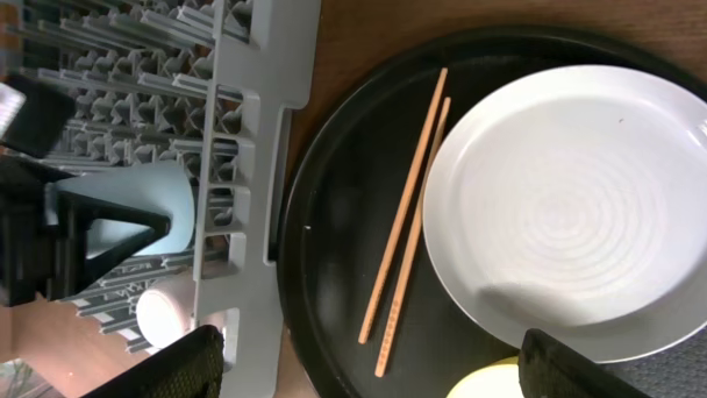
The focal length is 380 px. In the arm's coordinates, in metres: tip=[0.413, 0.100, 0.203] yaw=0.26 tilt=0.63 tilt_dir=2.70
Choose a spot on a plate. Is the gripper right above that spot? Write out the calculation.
Plate: at (585, 204)
Spot straight below the gripper: (507, 248)
Offset right in the picture ~ 0.048 m
Offset up in the picture ~ 0.034 m
Picture right, in the arm's axes = (cos(yaw), sin(yaw)) = (cos(0.26), sin(0.26)) = (0.966, 0.257)
Picture up, in the arm's axes = (-sin(yaw), cos(yaw)) = (-0.257, 0.966)
Move = offset right * picture right + offset up * picture up = 0.048 * (0.966, 0.257) + 0.034 * (-0.257, 0.966) = (0.038, 0.045) m
New position = tip + move = (0.413, 0.100) + (0.038, 0.045) = (0.451, 0.145) m
Distance to move = sqrt(0.038**2 + 0.045**2) = 0.059 m
Lined up (within 0.02 m)? 0.059 >= 0.02, so no
